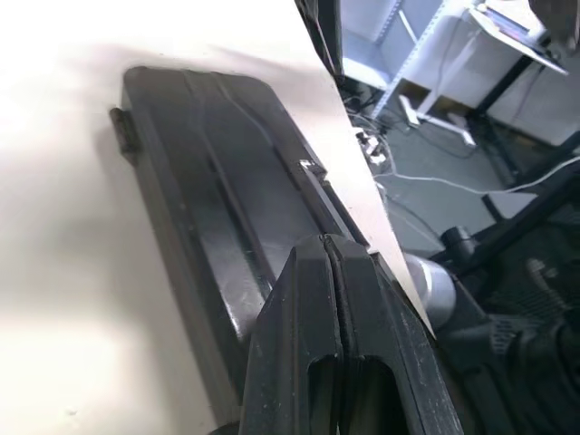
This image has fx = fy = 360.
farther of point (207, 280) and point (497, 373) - point (497, 373)
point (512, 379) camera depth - 0.263 m
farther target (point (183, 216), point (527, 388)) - point (527, 388)
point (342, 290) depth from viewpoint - 0.068 m
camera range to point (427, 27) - 1.210 m
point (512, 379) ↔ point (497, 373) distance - 0.011 m
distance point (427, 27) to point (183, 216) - 1.363 m
